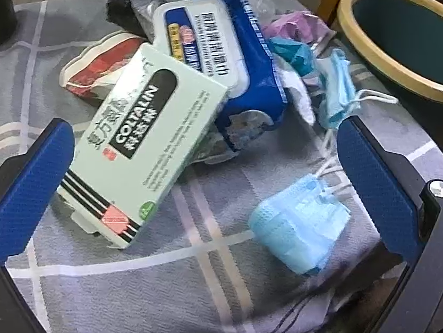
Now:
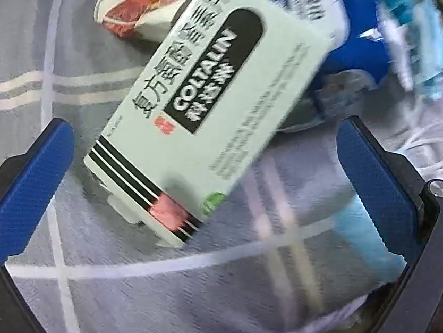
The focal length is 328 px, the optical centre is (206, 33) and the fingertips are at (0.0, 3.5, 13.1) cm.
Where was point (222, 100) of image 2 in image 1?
[149, 134]
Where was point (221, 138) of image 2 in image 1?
[149, 161]
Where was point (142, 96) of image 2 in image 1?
[93, 134]
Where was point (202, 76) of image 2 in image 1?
[135, 118]
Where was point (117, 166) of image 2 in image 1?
[78, 187]
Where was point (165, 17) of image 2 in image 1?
[112, 80]
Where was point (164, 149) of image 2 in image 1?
[110, 171]
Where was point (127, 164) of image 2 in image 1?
[84, 185]
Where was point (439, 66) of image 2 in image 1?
[343, 103]
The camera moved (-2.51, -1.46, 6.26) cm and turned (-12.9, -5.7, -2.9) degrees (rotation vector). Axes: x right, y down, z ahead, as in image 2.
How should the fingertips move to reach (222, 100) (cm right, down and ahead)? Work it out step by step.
Same point in image 1: (149, 134)
Lens distortion: too large to triangulate
Estimated depth ≈ 14.9 cm
Right of the camera = (x - centre x) · depth / focal length = (222 - 206) · 14.9 / 328 = 0.7 cm
Down from the camera = (y - centre y) · depth / focal length = (100 - 33) · 14.9 / 328 = 3.0 cm
Offset = (right, down, depth) - fingertips = (0.7, 3.0, 14.9) - (0.0, 3.5, 13.1) = (0.7, -0.5, 1.8) cm
Between the fingers? no
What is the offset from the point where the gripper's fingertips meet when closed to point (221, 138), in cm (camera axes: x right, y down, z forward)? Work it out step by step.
Same point in image 1: (149, 161)
Lens distortion: too large to triangulate
Estimated depth ≈ 14.5 cm
Right of the camera ≈ 0.7 cm
Down from the camera ≈ 4.8 cm
Offset = (right, down, depth) - fingertips = (0.7, 4.8, 14.5) - (0.0, 3.5, 13.1) = (0.7, 1.3, 1.4) cm
Between the fingers? maybe
